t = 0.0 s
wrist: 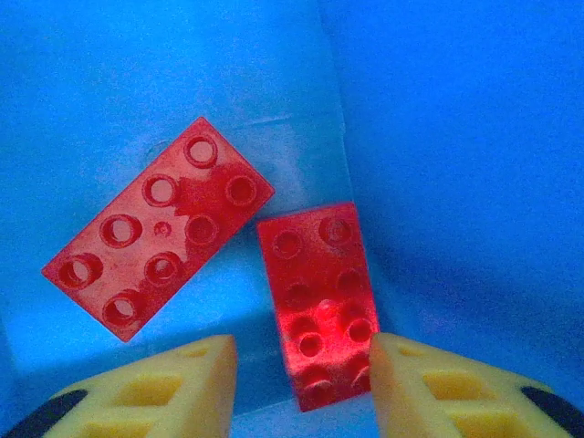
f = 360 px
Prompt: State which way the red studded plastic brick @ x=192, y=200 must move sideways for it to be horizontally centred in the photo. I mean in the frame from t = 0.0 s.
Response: Right.

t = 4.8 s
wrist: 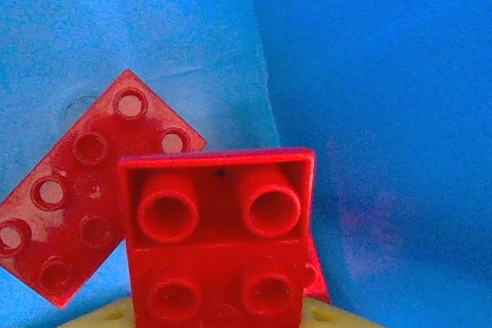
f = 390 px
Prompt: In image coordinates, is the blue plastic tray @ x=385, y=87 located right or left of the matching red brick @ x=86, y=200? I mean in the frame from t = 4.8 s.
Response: Right.

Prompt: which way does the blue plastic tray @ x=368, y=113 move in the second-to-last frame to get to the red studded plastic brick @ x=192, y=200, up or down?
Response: Down.

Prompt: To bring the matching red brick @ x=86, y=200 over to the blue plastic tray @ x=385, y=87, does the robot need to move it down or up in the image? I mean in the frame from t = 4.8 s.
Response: Up.

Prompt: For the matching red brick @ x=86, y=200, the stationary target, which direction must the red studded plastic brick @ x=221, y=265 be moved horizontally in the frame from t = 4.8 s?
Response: Left.

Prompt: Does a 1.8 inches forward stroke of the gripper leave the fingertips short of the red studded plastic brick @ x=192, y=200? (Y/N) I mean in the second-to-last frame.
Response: N.

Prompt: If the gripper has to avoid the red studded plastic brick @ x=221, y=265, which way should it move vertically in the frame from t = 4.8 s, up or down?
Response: Down.

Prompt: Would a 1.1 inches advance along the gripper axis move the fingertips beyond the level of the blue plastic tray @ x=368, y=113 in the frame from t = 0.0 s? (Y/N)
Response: N.

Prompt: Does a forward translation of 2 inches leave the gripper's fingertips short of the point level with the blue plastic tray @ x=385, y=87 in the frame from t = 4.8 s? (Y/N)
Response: N.

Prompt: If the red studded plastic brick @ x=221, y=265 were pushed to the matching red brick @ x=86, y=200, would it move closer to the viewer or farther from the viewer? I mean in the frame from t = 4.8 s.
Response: Farther.

